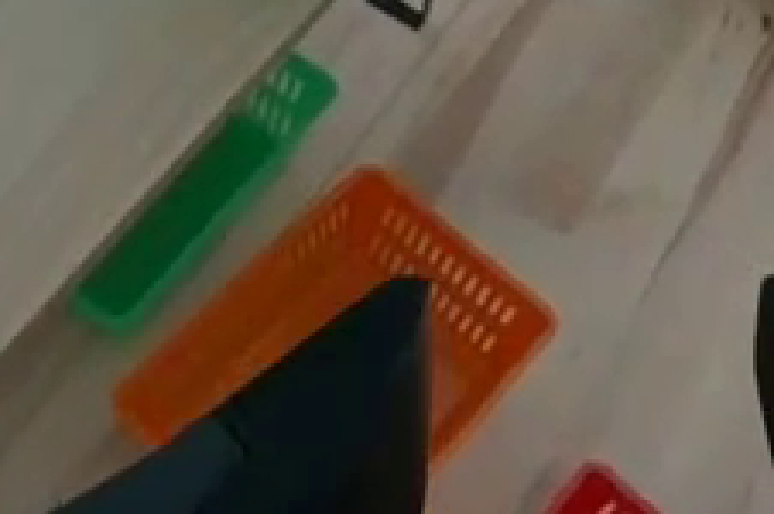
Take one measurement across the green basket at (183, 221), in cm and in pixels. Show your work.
Actual size ≈ 15.1 cm
Edges: (93, 321), (324, 73)
Size in the image = √((324 - 93)² + (321 - 73)²) = 339 px
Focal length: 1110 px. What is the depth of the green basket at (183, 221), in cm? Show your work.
Depth = focal length × actual size / size in the image = 1110 × 15.1 / 339 = 49.4 cm
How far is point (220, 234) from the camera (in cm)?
50.6
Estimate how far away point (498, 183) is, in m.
0.57
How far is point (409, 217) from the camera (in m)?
0.50
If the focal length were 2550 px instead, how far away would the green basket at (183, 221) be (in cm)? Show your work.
Depth = focal length × actual size / size in the image = 2550 × 15.1 / 339 = 113.6 cm
